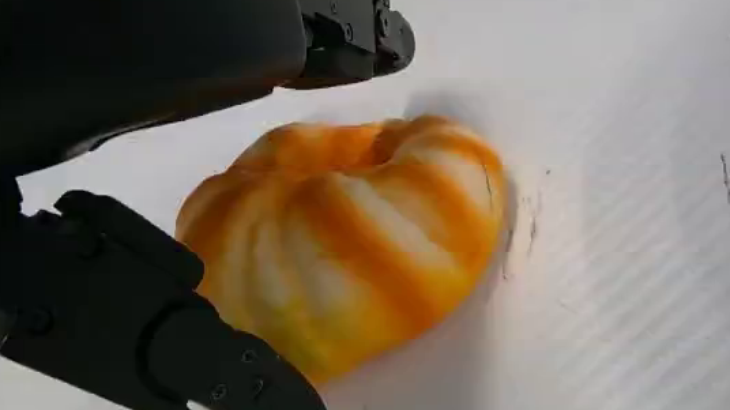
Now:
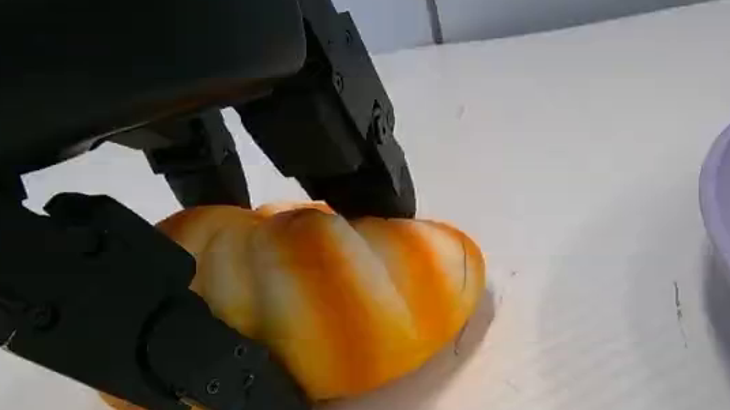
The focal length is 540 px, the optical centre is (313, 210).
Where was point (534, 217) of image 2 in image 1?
[560, 97]
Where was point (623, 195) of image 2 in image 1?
[655, 49]
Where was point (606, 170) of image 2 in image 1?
[633, 19]
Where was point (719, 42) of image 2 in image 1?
out of view
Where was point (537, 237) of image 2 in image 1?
[566, 123]
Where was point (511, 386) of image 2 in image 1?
[564, 306]
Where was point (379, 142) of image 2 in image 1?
moved
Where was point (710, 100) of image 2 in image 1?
out of view
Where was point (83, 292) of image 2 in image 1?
on the gripper
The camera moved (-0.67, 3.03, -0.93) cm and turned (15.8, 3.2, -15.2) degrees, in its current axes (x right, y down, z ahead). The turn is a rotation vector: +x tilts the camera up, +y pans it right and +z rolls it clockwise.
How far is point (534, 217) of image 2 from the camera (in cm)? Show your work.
Same point in image 1: (560, 97)
Lens distortion: small
Without the rotation = (560, 97) rotated by (-15.8, -3.2, 15.2) degrees = (525, 310)
Disparity in y = 310 - 217 = 93 px
Pixels from centre = 310 - 210 = 100 px
Depth = (focal length * move down - pixels from centre * move ahead) / disparity = (540 * 3.03 - 100 * (-0.93)) / 93 = (1636.2 - (-93)) / 93 = 1729.2 / 93 = 18.6 cm
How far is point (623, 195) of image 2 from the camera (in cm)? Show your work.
Same point in image 1: (655, 49)
Lens distortion: small
Without the rotation = (655, 49) rotated by (-15.8, -3.2, 15.2) degrees = (617, 289)
Disparity in y = 289 - 195 = 94 px
Pixels from centre = 289 - 210 = 79 px
Depth = (focal length * move down - pixels from centre * move ahead) / disparity = (540 * 3.03 - 79 * (-0.93)) / 94 = (1636.2 - (-73.47)) / 94 = 1709.67 / 94 = 18.2 cm
